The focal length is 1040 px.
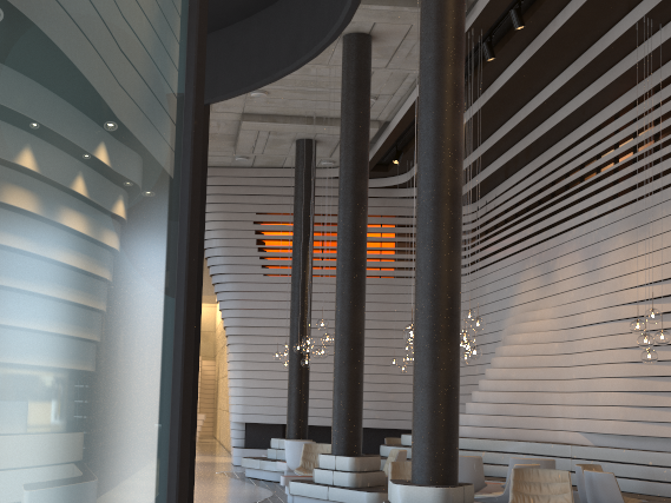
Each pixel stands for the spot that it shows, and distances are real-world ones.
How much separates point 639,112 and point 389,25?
330cm

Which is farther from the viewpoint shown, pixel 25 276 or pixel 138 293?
pixel 138 293

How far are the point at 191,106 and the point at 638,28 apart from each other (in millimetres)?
11058

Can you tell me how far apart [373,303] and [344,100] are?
8.44 m

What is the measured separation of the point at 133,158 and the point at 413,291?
19515mm

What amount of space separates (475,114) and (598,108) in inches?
85.3

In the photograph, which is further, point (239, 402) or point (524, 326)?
point (239, 402)

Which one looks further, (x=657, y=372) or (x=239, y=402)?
(x=239, y=402)

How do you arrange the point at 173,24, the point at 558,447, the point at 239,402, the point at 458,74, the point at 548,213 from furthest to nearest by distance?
the point at 239,402 > the point at 548,213 > the point at 558,447 > the point at 458,74 > the point at 173,24

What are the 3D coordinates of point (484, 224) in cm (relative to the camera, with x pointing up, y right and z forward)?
(51, 281, 2025)

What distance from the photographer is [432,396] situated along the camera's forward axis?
27.3ft

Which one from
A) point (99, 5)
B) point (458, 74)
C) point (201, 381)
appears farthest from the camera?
point (201, 381)

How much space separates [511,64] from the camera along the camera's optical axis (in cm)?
1427

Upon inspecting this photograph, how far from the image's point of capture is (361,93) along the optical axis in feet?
43.4

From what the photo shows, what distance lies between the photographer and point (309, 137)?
18.5 metres

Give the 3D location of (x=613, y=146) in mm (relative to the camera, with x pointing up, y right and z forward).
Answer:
(1381, 3666, 14269)

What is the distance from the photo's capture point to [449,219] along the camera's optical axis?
28.0 feet

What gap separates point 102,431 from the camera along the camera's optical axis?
5.22ft

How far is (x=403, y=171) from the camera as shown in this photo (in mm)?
20743

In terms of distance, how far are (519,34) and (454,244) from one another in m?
5.51

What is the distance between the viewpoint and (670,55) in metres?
12.3

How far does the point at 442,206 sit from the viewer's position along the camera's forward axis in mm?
8558

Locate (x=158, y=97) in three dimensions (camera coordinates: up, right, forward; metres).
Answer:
(0.26, -0.30, 1.73)
